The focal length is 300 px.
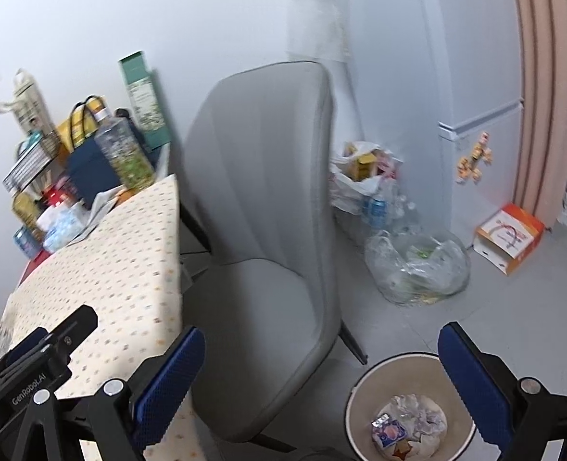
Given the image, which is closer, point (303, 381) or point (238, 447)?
point (303, 381)

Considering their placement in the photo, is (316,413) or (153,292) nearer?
(153,292)

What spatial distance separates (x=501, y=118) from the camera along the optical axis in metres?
0.749

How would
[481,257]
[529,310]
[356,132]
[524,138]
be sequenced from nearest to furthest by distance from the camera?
[529,310] < [524,138] < [481,257] < [356,132]

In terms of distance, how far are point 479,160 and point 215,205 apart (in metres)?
0.835

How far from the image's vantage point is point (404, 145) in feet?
3.207

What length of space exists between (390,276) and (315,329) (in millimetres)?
478

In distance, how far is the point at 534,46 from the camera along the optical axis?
0.570m

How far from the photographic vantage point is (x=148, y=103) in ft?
2.885

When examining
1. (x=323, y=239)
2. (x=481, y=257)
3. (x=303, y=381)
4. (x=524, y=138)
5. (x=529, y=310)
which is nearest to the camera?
(x=323, y=239)

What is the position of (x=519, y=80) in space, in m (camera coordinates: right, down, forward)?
(0.810, -0.552, 0.693)

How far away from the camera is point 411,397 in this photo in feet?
1.915

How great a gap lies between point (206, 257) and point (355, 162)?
2.469ft

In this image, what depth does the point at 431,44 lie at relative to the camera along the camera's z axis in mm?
593

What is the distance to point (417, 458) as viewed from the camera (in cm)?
47.4

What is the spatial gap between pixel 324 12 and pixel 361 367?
129.0 centimetres

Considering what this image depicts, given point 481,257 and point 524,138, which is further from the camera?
point 481,257

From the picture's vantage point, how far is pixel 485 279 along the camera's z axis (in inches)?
36.57

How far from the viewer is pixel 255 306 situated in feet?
2.223

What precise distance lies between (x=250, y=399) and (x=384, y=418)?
340 mm

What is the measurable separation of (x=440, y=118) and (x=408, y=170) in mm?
315

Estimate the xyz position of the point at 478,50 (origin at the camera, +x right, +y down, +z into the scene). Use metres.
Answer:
(0.530, -0.525, 0.588)

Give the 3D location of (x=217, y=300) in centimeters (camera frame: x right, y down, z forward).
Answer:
(-17.2, 17.6, 73.5)
